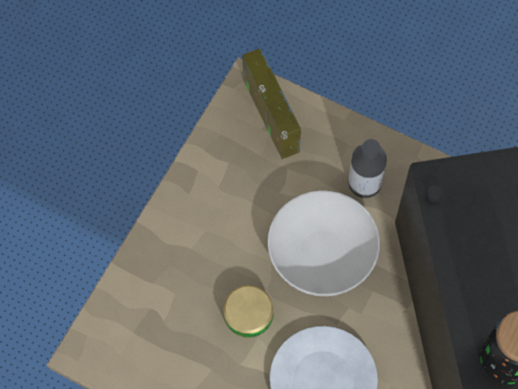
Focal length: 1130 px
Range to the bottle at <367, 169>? The camera is 1.92 m from the bottle at <367, 169>.
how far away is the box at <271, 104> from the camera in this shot It's 1.99 m away.
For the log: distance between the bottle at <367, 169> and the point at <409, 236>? Straight line: 0.14 m.
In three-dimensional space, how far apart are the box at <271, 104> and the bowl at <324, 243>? About 0.26 m apart.
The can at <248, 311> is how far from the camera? 1.90 m.
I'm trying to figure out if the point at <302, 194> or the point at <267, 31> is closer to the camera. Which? the point at <302, 194>
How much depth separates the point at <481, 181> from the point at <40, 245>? by 1.02 m
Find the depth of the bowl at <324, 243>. Depth: 1.98 m.
